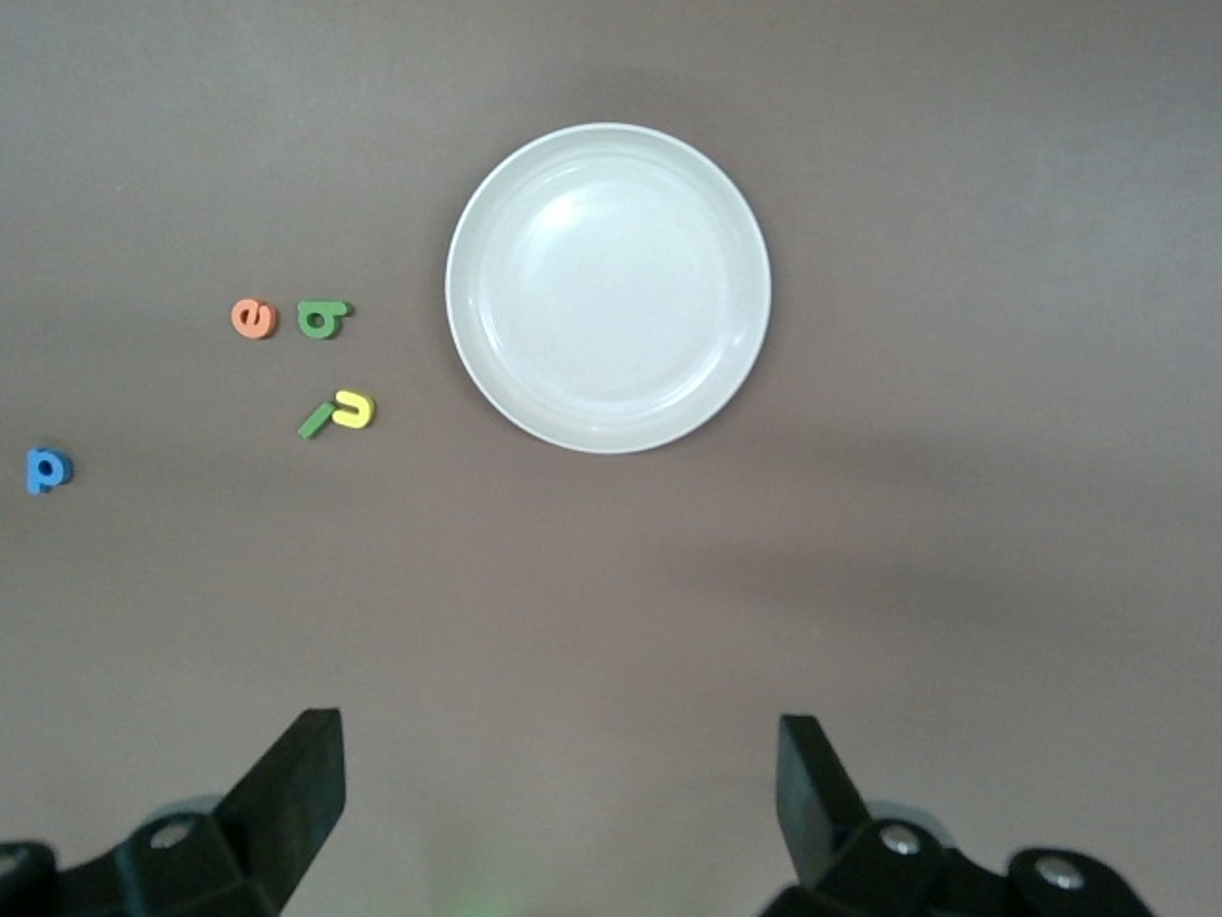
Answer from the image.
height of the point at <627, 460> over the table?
0cm
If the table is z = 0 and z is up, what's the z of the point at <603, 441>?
2cm
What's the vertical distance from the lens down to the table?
49cm
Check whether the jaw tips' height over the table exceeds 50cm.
no
